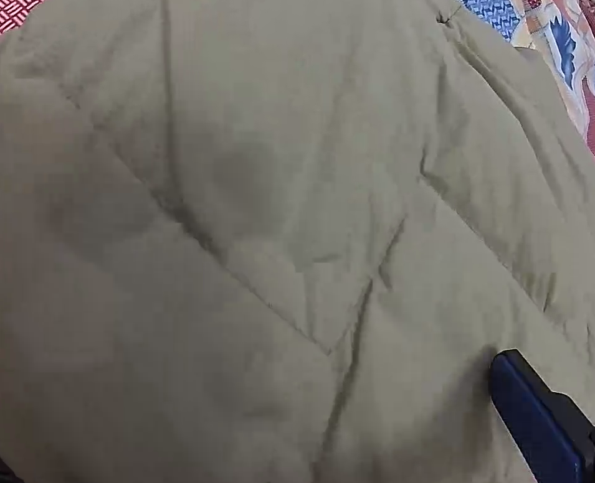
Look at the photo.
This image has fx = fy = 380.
The distance from the camera to the spot at (261, 318) comes out to 8 cm.
The distance from the camera to the khaki quilted jacket at (230, 218) comes out to 8 cm.
From the viewpoint of this photo, the spot at (586, 107) is 42 cm away.
The distance from the camera to the spot at (63, 42) comes out to 7 cm.
